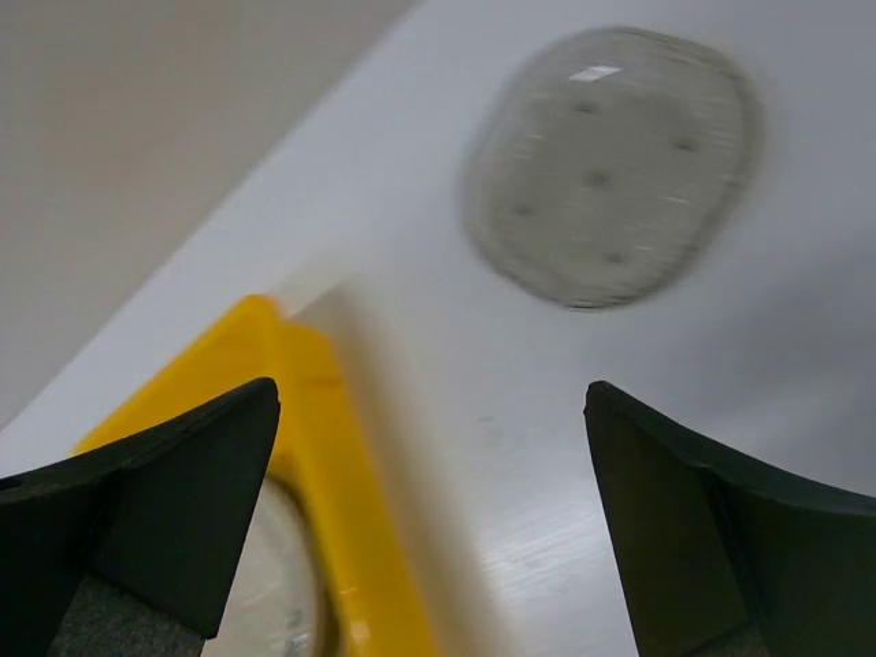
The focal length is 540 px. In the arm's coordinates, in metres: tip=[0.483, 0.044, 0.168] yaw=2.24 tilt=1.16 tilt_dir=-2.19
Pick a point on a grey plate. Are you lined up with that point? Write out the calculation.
Grey plate: at (616, 153)
Spot straight below the gripper: (604, 415)
Gap right in the image ≈ 0.015 m
Gap up in the image ≈ 0.141 m
Image right, in the arm's axes = (cos(yaw), sin(yaw)) = (cos(2.24), sin(2.24)) = (-0.620, 0.784)
Image up, in the arm's axes = (-sin(yaw), cos(yaw)) = (-0.784, -0.620)
Move = gap right × image right + gap up × image up = 0.015 × (-0.620, 0.784) + 0.141 × (-0.784, -0.620) = (-0.120, -0.076) m
Target = tip + move = (0.483, 0.044) + (-0.120, -0.076) = (0.363, -0.032) m
Length of the move = √((-0.120)² + (-0.076)²) = 0.142 m
Lined up (within 0.02 m)? 0.142 ≥ 0.02, so no
